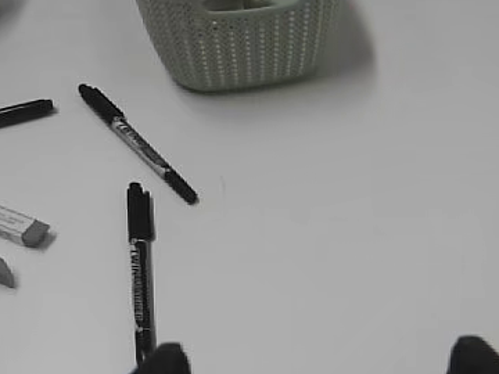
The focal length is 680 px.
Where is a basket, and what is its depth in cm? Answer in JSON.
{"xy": [239, 15], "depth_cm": 45.1}
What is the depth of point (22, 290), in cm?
40.5
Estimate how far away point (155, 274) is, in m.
0.413
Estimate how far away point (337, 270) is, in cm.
42.0
